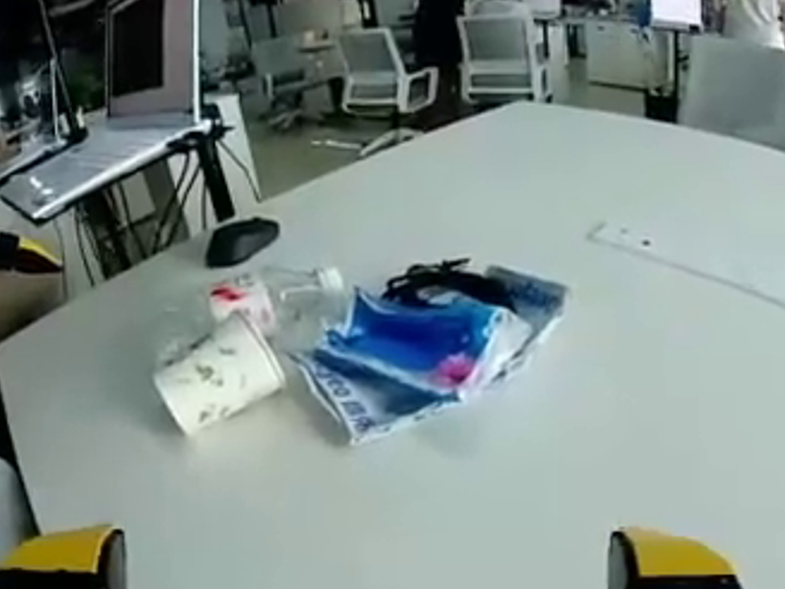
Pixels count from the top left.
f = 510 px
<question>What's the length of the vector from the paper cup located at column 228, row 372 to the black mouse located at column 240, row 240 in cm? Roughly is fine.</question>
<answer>approx. 28cm</answer>
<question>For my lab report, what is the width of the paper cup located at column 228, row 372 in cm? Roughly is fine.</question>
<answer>approx. 5cm</answer>
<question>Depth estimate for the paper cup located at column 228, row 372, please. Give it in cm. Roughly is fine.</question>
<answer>approx. 34cm</answer>
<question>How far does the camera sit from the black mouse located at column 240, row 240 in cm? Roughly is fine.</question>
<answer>approx. 58cm</answer>
